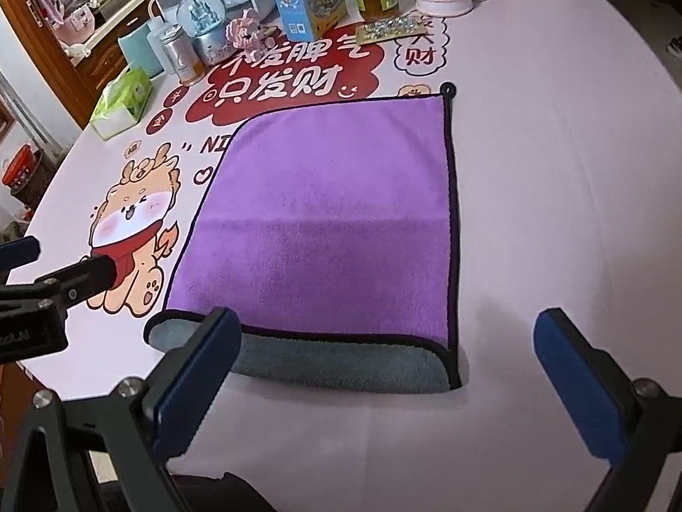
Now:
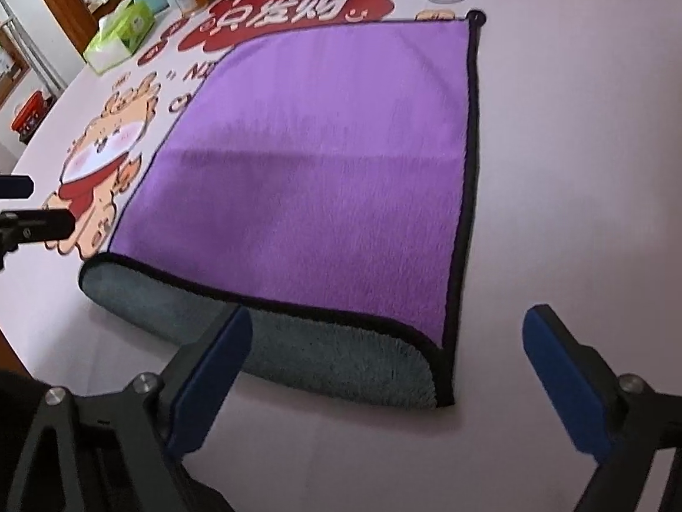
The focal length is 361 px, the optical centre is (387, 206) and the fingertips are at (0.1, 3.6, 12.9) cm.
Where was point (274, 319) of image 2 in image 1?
[325, 346]
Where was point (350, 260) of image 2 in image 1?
[376, 298]
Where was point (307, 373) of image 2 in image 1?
[358, 379]
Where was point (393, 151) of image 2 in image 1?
[397, 215]
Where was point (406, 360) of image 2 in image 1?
[427, 361]
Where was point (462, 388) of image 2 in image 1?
[466, 374]
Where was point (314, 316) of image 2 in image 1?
[356, 340]
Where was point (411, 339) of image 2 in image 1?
[428, 347]
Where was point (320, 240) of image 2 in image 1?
[352, 284]
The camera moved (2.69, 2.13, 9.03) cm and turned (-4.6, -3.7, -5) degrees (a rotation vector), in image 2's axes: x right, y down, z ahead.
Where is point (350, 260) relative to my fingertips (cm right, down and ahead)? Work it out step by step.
In image 1: (376, 298)
Lens distortion: small
With the camera's turn undone = (376, 298) rotated by (4.6, 3.7, 5) degrees = (393, 267)
Parallax in x = 393 - 350 = 43 px
Pixels from centre = 393 - 387 = 6 px
Depth = (focal length * move right - pixels from centre * move ahead) / parallax = (361 * 2.69 - 6 * 9.03) / 43 = (971.09 - 54.18) / 43 = 916.91 / 43 = 21.3 cm
Right of the camera = (x - centre x) * depth / focal length = (350 - 387) * 21.3 / 361 = -2.2 cm
Down from the camera = (y - centre y) * depth / focal length = (260 - 206) * 21.3 / 361 = 3.2 cm
Offset = (right, down, depth) - fingertips = (-2.2, 3.2, 21.3) - (0.1, 3.6, 12.9) = (-2.3, -0.4, 8.4) cm
Between the fingers? no
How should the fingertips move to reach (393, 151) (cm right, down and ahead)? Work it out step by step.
In image 1: (397, 215)
Lens distortion: small
With the camera's turn undone = (397, 215) rotated by (4.6, 3.7, 5) degrees = (421, 188)
Parallax in y = 188 - 151 = 37 px
Pixels from centre = 188 - 206 = -18 px
Depth = (focal length * move down - pixels from centre * move ahead) / parallax = (361 * 2.13 - (-18) * 9.03) / 37 = (768.93 - (-162.54)) / 37 = 931.47 / 37 = 25.2 cm
Right of the camera = (x - centre x) * depth / focal length = (393 - 387) * 25.2 / 361 = 0.4 cm
Down from the camera = (y - centre y) * depth / focal length = (151 - 206) * 25.2 / 361 = -3.8 cm
Offset = (right, down, depth) - fingertips = (0.4, -3.8, 25.2) - (0.1, 3.6, 12.9) = (0.3, -7.4, 12.3) cm
Between the fingers? no
